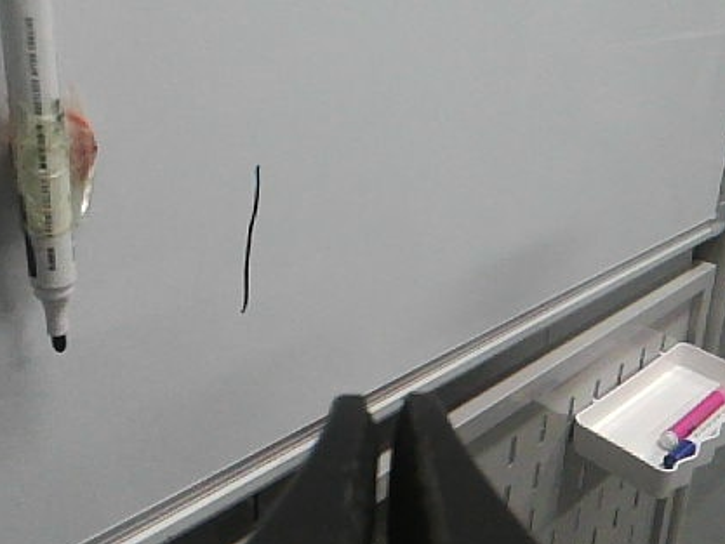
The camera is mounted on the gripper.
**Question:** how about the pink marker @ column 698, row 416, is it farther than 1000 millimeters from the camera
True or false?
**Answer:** False.

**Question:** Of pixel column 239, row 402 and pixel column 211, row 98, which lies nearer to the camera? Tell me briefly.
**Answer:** I'd say pixel column 211, row 98.

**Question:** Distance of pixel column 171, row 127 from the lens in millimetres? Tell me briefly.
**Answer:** About 309 millimeters from the camera.

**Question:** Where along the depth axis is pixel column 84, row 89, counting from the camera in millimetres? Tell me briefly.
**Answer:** I'd estimate 283 millimeters.

